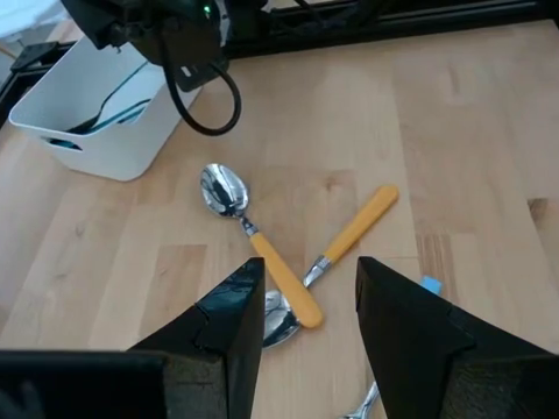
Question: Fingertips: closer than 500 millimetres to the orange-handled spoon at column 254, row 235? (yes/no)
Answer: yes

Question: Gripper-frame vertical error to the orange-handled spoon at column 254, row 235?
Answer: down 79 millimetres

